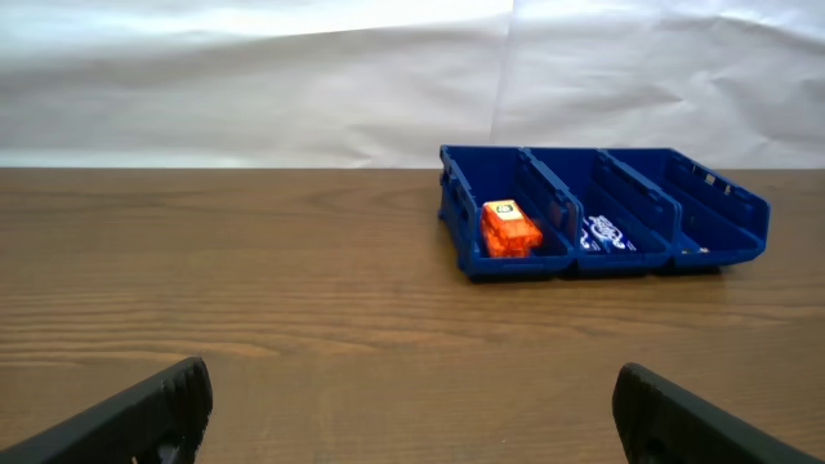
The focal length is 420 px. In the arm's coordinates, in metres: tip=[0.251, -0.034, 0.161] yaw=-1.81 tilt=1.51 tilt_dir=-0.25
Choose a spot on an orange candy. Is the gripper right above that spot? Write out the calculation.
Orange candy: pixel (511, 232)
Where the gripper would land: below the picture
Error right in the picture ≈ 0.093 m
Error up in the picture ≈ 0.284 m
Picture right, in the arm's axes = (cos(yaw), sin(yaw)) = (cos(-1.81), sin(-1.81)) = (-0.237, -0.972)
Picture up, in the arm's axes = (-sin(yaw), cos(yaw)) = (0.972, -0.237)
Move = error right * picture right + error up * picture up = 0.093 * (-0.237, -0.972) + 0.284 * (0.972, -0.237) = (0.254, -0.158) m
New position = tip + move = (0.251, -0.034) + (0.254, -0.158) = (0.505, -0.192) m
Distance to move = sqrt(0.254^2 + (-0.158)^2) = 0.299 m
Lined up (within 0.02 m)? 0.299 >= 0.02, so no
